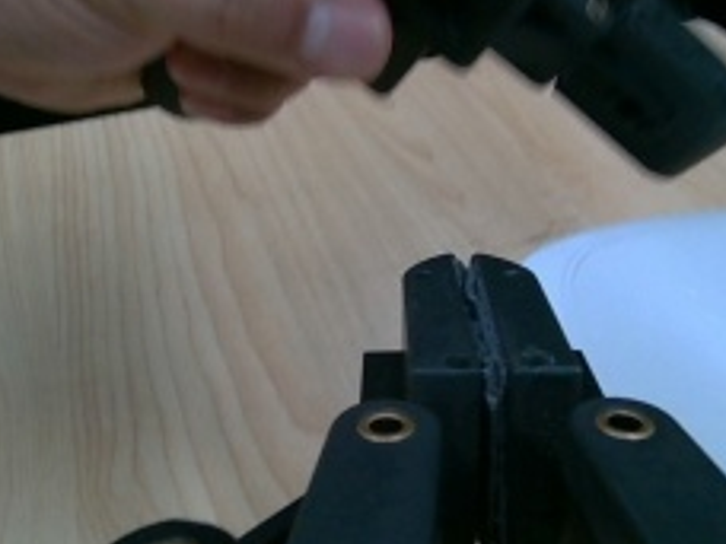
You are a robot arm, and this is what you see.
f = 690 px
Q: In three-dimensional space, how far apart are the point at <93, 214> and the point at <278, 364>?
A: Around 5 inches, point to point.
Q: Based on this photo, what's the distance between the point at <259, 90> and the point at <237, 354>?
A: ~5 inches
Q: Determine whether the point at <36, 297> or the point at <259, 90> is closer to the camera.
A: It looks like the point at <259, 90> is nearer.
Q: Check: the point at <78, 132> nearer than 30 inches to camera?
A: Yes.
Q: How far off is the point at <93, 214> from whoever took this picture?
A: Maybe 12 inches.
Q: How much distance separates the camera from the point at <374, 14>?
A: Roughly 5 inches from the viewpoint.
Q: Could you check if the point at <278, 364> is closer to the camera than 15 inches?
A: Yes.
